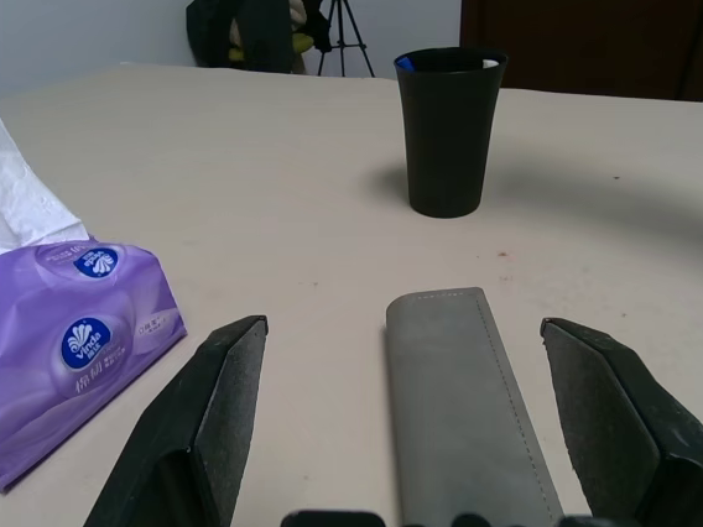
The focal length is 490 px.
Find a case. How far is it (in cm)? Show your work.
Location: (462, 411)
Edges: (391, 424), (526, 411)
Span in the image = √((526 − 391)² + (424 − 411)²) = 136 px
Real span ≈ 5.8 cm
Distance = focal length × real span / span in the image = 490 × 5.8 / 136 = 20.9 cm
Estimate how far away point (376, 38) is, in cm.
223.3
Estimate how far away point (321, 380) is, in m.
0.261
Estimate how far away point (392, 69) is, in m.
2.294
